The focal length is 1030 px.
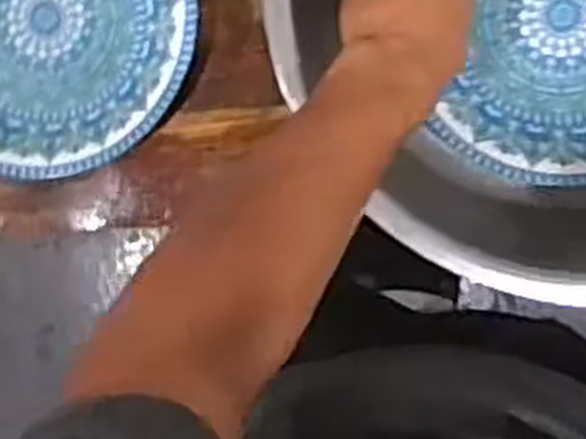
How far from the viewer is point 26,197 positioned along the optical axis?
78.0cm

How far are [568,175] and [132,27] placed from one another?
32.3 cm

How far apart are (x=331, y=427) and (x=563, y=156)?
0.315m

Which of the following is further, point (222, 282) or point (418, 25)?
point (418, 25)

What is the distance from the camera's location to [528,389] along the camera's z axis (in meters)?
0.568

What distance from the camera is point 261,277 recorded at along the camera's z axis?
0.470m

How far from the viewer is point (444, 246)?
633 millimetres

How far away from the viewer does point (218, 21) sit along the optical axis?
2.512 ft

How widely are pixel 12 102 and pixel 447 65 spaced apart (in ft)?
1.085

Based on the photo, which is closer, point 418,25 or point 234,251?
point 234,251

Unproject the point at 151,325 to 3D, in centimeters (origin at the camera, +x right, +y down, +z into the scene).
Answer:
(-5.8, 4.4, 41.8)

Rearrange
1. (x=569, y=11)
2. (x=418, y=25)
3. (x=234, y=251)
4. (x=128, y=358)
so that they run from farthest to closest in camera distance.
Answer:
(x=569, y=11) → (x=418, y=25) → (x=234, y=251) → (x=128, y=358)

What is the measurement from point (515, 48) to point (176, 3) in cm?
23.7

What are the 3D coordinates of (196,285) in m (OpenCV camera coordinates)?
(-0.041, 0.028, 0.439)

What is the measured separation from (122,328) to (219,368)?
0.047 m

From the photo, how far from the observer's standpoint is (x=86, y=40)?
0.755m

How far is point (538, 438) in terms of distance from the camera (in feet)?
1.629

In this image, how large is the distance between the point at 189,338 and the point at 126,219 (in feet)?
1.209

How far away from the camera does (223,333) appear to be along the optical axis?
44.2 centimetres

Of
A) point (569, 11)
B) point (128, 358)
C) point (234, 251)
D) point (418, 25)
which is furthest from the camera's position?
point (569, 11)

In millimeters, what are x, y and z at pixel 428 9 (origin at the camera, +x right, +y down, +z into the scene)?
(77, -121, 605)

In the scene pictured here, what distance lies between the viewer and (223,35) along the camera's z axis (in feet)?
2.520
